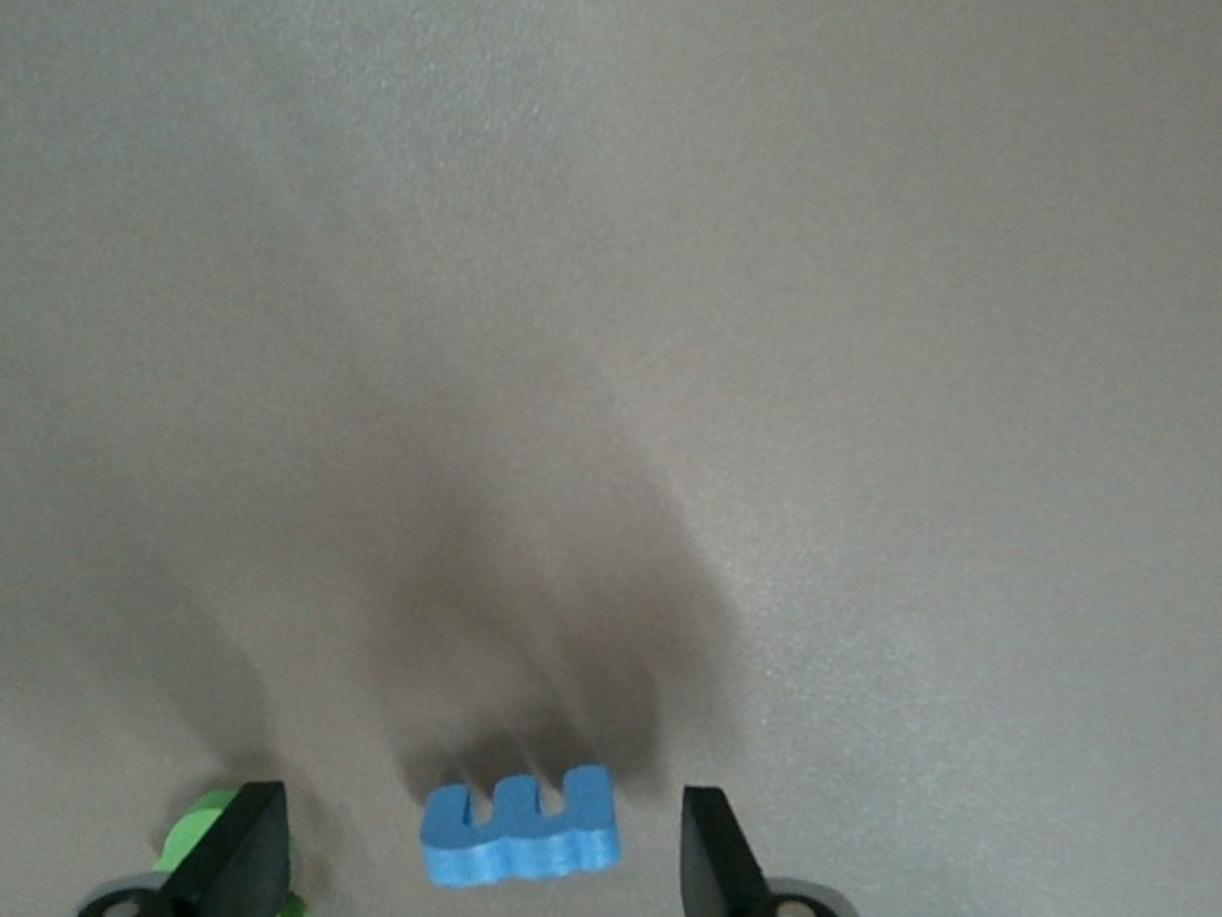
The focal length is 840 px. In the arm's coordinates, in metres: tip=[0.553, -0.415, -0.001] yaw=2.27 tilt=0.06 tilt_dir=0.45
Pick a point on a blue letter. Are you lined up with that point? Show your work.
Blue letter: pixel (518, 827)
Going straight down, the gripper lands at: (482, 847)
Offset right in the picture ~ 0.007 m
Offset up in the picture ~ 0.012 m
Picture right, in the arm's axes = (cos(yaw), sin(yaw)) = (cos(2.27), sin(2.27)) = (-0.644, 0.765)
Picture up, in the arm's axes = (-sin(yaw), cos(yaw)) = (-0.765, -0.644)
Move = offset right * picture right + offset up * picture up = 0.007 * (-0.644, 0.765) + 0.012 * (-0.765, -0.644) = (-0.014, -0.002) m
New position = tip + move = (0.553, -0.415) + (-0.014, -0.002) = (0.539, -0.417) m
Distance to move = sqrt((-0.014)**2 + (-0.002)**2) = 0.014 m
Lined up (within 0.02 m)? 0.014 < 0.02, so yes
